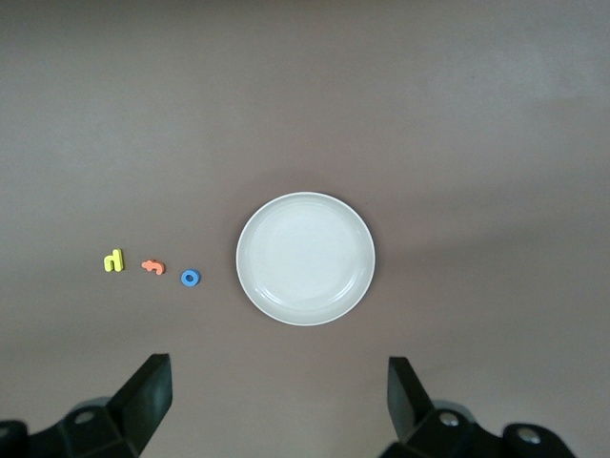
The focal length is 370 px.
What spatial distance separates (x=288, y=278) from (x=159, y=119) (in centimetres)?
28.8

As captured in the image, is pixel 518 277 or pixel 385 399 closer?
pixel 518 277

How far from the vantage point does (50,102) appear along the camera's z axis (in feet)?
1.64

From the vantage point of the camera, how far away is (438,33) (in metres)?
0.49

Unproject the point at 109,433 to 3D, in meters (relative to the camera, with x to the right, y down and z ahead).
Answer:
(-0.055, 0.056, 0.100)

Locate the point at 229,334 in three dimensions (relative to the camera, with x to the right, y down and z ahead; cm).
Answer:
(-12.1, 16.2, 57.3)

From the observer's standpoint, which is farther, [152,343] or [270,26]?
[152,343]

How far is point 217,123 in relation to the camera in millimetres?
509

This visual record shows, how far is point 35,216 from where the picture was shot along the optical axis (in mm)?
531

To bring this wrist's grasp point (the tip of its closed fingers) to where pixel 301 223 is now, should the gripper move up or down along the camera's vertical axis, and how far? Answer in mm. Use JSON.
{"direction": "up", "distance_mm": 70}

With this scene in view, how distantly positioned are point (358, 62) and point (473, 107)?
0.17m

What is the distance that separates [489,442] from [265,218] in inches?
17.62

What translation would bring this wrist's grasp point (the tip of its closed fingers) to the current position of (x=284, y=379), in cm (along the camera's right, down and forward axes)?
(-2.6, 17.9, 42.6)

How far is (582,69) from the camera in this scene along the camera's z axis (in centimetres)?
50.3

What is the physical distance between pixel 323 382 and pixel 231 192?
1.094 feet

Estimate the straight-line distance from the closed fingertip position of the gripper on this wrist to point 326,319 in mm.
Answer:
393

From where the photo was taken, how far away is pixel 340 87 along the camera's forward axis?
0.50 m

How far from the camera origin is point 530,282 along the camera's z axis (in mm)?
561

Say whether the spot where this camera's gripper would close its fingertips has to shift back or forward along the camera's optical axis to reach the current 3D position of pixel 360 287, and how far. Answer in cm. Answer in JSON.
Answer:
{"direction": "forward", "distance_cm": 37.6}

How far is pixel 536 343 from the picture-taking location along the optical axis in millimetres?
581

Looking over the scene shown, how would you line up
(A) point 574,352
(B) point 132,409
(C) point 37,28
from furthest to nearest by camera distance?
(A) point 574,352 → (C) point 37,28 → (B) point 132,409

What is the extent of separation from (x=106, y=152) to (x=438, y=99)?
1.542ft

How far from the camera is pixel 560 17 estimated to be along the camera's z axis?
1.606 ft

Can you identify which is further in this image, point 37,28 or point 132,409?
point 37,28

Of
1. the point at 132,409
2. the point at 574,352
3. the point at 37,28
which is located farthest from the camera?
the point at 574,352

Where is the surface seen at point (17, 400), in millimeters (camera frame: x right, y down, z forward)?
(-467, 274, 591)

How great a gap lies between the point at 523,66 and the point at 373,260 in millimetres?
336
